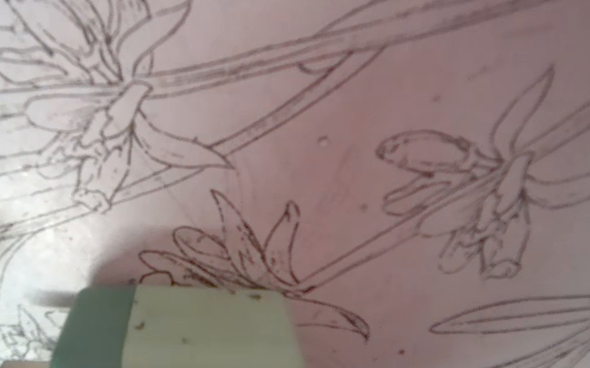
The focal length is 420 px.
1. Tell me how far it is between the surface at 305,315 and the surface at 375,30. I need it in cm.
roughly 5.7 cm
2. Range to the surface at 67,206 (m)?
roughly 0.081 m
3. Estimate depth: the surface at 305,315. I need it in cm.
roughly 10.0 cm
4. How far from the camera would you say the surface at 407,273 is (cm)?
roughly 10.0 cm
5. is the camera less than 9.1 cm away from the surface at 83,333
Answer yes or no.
yes
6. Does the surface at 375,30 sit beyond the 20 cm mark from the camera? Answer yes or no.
no
